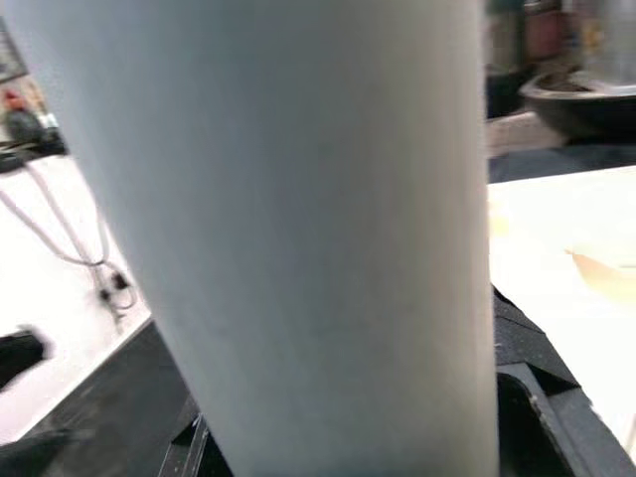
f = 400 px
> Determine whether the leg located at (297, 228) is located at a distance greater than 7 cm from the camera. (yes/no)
no
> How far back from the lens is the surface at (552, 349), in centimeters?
The distance from the camera to the surface at (552, 349) comes out to 6.7 cm.
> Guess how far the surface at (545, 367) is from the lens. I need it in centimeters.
The depth of the surface at (545, 367) is 6.3 cm.
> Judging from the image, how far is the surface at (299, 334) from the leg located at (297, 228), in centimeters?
Straight-line distance, the surface at (299, 334) to the leg located at (297, 228): 1.5 cm.
